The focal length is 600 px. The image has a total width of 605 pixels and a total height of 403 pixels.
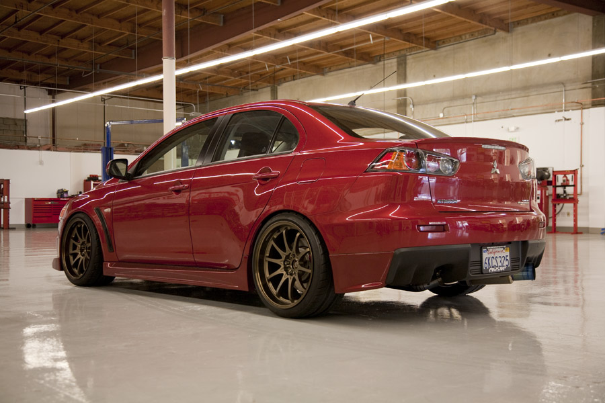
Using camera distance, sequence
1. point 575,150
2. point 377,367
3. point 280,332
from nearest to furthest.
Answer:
1. point 377,367
2. point 280,332
3. point 575,150

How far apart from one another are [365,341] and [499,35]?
15942 millimetres

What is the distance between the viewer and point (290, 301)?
10.9 ft

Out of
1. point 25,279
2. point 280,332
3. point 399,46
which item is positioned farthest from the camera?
point 399,46

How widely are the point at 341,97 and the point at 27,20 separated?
969 cm

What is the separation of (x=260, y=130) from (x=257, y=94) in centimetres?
2231

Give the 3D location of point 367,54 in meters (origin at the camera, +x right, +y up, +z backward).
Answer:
(2.21, 5.01, -20.31)

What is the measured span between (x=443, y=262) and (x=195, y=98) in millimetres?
26019

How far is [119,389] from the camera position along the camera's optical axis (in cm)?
205

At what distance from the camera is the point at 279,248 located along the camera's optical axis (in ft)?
11.1

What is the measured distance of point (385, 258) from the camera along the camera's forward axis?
115 inches

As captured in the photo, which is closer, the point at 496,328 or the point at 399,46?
the point at 496,328

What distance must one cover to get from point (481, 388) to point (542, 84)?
1554 centimetres

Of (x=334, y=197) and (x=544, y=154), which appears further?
(x=544, y=154)

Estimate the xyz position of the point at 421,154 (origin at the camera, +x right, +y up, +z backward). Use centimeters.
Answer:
(60, 24, -301)

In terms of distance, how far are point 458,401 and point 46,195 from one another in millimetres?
21673

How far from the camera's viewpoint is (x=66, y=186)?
71.7ft

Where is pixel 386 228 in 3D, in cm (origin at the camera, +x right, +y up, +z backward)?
(41, -13, -292)

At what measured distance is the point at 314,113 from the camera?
348cm

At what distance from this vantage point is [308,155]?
3.31 meters

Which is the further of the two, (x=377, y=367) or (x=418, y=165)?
(x=418, y=165)

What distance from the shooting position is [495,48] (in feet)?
55.5

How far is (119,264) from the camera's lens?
14.8 feet
